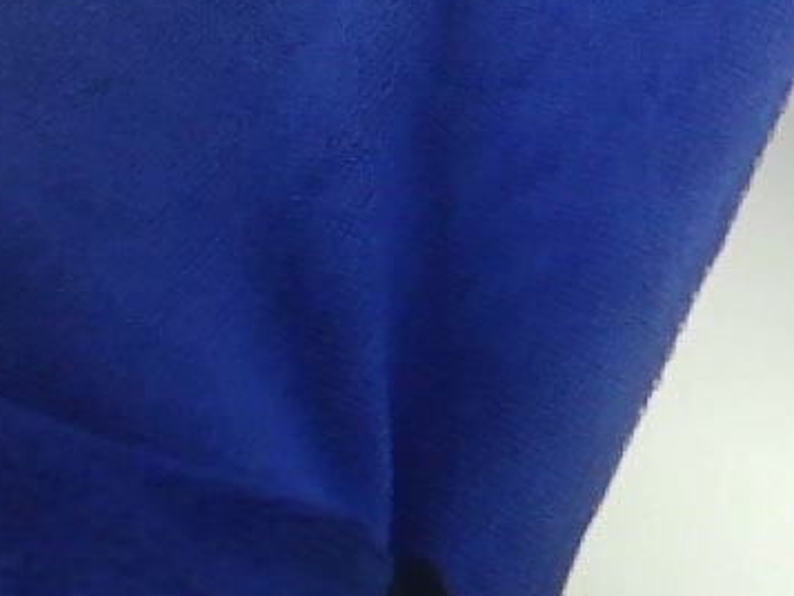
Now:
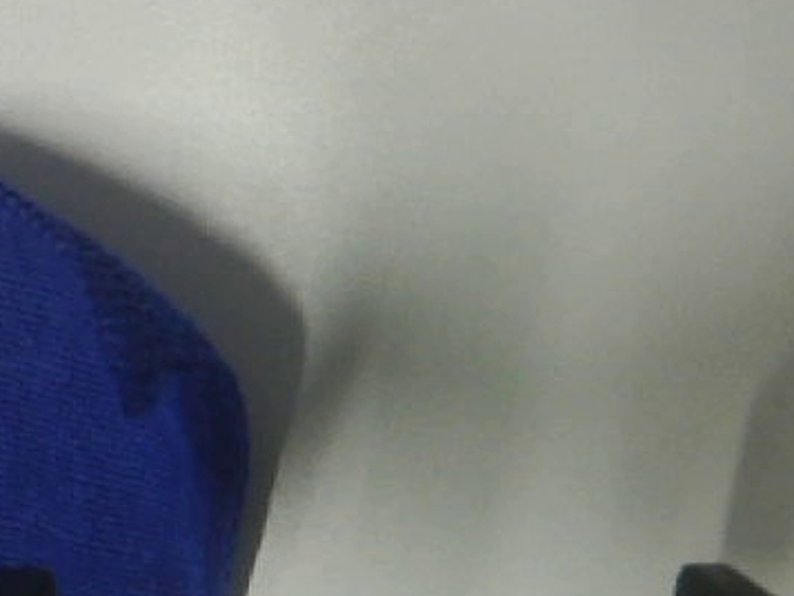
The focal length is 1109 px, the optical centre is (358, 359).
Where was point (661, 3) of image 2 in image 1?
out of view
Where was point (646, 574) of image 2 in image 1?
out of view
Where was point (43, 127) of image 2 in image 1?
out of view
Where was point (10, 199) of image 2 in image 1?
out of view
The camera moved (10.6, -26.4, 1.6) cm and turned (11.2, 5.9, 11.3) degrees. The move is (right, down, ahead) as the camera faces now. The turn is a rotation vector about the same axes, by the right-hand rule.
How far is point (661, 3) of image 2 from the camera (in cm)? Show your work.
Same point in image 1: out of view, so can't triangulate
Depth by eye ≈ 13.0 cm
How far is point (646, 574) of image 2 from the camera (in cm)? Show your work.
Same point in image 1: out of view, so can't triangulate
Depth by eye ≈ 14.7 cm
